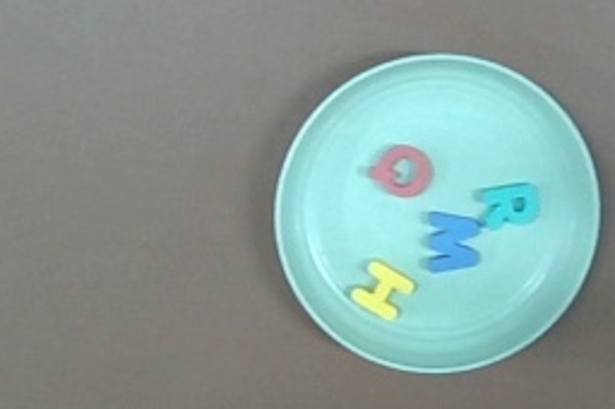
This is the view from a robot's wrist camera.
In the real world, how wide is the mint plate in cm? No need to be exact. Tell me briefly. The mint plate: about 20 centimetres.
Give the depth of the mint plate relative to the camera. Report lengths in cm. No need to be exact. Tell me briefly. Somewhere near 60 centimetres.
